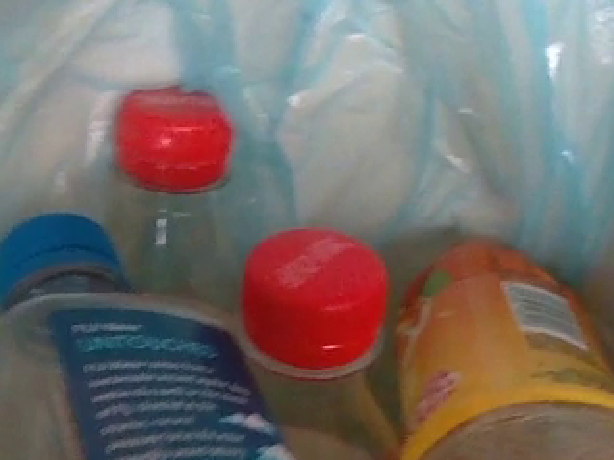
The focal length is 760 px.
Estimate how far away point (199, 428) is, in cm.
13.4
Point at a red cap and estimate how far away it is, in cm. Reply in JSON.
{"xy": [174, 133], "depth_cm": 18.6}
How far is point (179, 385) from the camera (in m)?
0.141
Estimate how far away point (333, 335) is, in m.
0.160
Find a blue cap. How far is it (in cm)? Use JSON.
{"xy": [51, 241], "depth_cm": 18.0}
